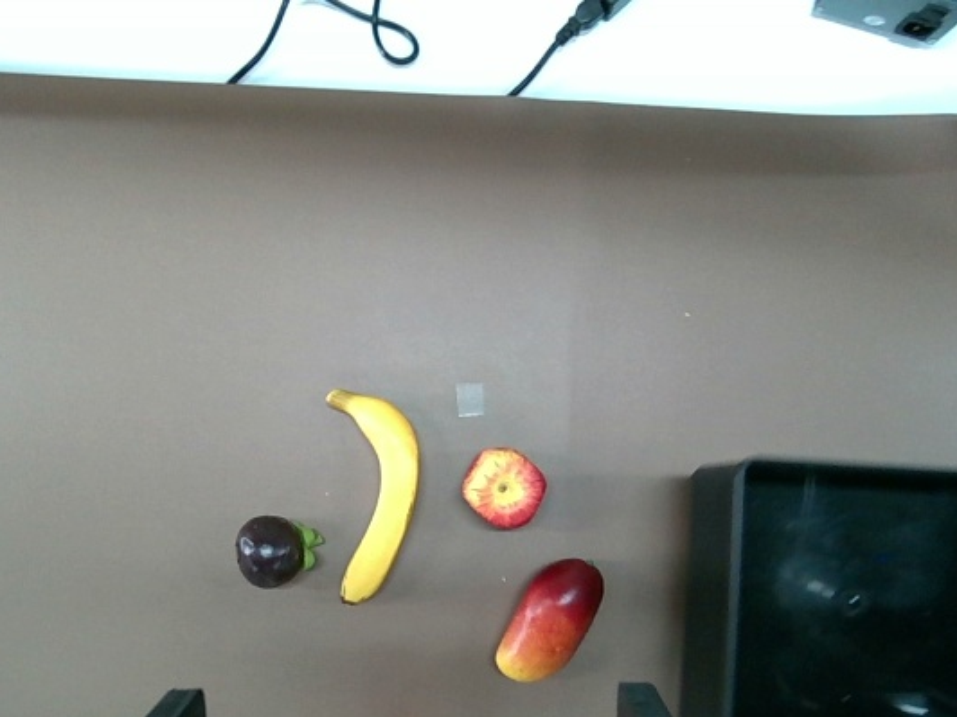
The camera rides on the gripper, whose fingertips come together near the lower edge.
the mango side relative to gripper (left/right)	right
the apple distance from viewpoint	58 cm
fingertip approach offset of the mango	42 cm
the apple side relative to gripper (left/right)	right
